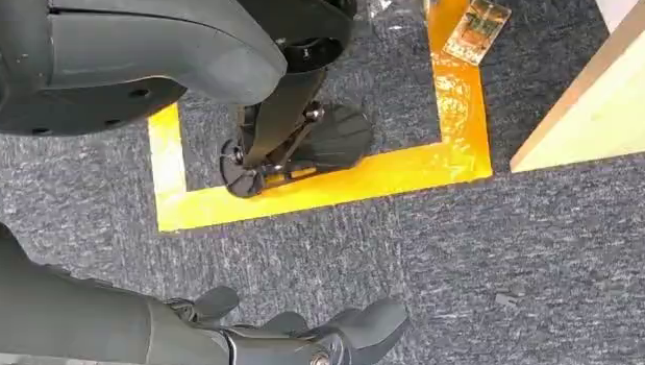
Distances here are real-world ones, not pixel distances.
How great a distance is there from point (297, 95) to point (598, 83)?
21.4 cm

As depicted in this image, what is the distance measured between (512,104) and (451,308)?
0.29 m

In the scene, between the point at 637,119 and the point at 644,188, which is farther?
the point at 644,188

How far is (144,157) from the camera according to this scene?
0.78m

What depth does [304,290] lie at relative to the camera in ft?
2.22

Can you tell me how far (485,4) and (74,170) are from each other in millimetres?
743

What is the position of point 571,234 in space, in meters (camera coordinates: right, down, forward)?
(0.317, 0.067, 0.596)

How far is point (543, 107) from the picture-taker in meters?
0.62

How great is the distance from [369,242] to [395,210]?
0.06 meters

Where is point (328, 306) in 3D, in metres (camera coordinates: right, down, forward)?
(0.008, 0.184, 0.664)

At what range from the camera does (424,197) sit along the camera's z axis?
647 mm

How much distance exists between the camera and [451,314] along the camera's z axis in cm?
61.9

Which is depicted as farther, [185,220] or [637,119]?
[185,220]

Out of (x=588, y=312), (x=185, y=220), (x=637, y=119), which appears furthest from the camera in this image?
(x=185, y=220)

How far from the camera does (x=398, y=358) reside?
2.065 ft

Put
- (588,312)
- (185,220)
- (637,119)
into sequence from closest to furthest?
(637,119), (588,312), (185,220)

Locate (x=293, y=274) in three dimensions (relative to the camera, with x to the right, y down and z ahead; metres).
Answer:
(-0.046, 0.142, 0.684)

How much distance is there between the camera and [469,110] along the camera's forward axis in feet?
2.12

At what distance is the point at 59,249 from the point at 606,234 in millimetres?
878

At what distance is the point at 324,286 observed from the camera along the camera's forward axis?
2.194 ft

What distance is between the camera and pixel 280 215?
70.0cm

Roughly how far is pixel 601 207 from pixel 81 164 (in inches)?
32.80

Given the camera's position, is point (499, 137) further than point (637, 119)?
Yes
